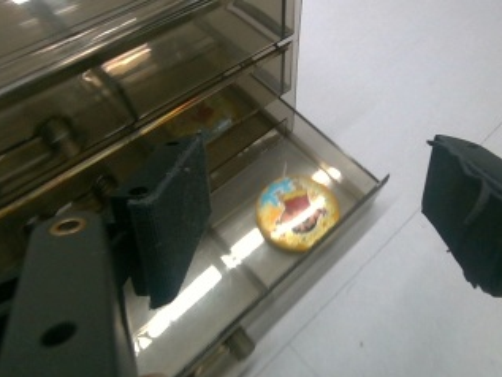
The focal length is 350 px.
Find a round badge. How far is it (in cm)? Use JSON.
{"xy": [298, 206], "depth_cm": 18.4}
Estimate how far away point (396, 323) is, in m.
0.163
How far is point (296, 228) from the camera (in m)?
0.178
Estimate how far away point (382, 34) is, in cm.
26.7
